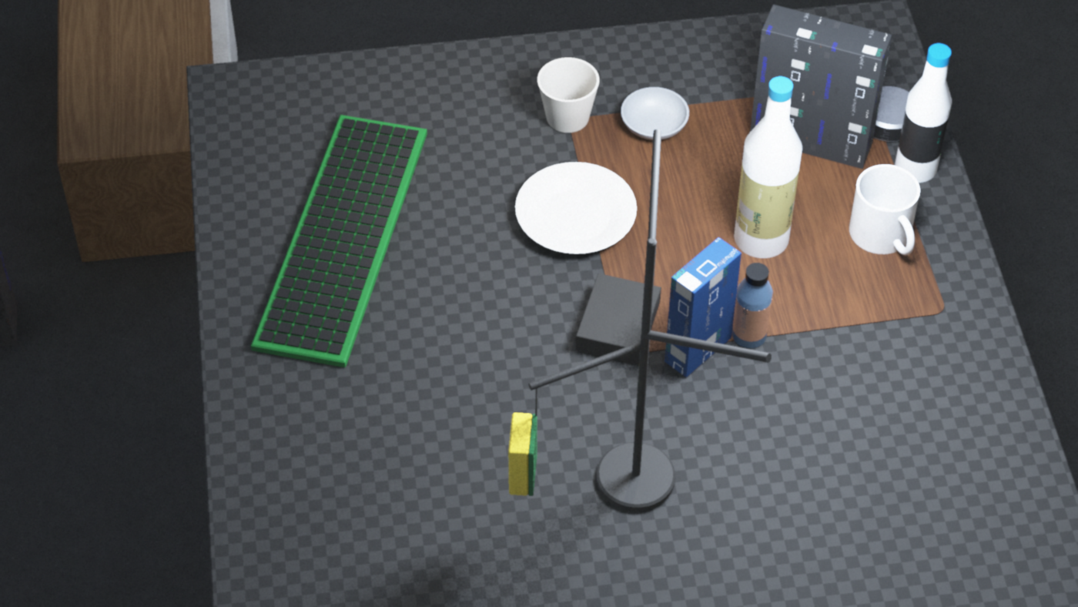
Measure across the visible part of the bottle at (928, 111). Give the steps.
Real span ≈ 5.9 cm
Opposite edges: (905, 107), (947, 116)
Apparent span = sqrt((947 - 905)^2 + (116 - 107)^2) = 43 px
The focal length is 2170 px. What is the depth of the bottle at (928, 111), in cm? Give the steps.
Distance = focal length * real span / apparent span = 2170 * 5.9 / 43 = 297.7 cm
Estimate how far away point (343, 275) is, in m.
2.960
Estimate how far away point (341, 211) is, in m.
3.028
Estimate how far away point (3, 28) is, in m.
4.550
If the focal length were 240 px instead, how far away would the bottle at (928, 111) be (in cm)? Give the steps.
Distance = focal length * real span / apparent span = 240 * 5.9 / 43 = 32.9 cm
